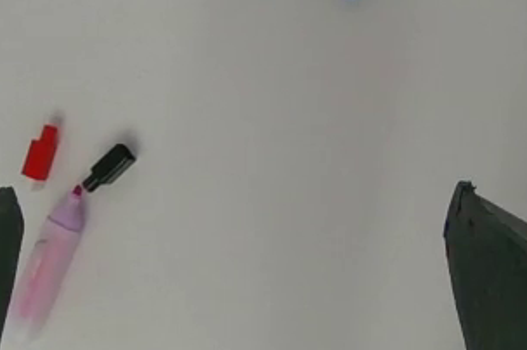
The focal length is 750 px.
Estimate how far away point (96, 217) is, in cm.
45.1
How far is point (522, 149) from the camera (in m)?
0.384
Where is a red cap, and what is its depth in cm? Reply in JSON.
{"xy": [42, 146], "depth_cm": 45.7}
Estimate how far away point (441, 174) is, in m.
0.395
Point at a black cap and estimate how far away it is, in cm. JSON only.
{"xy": [118, 158], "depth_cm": 44.0}
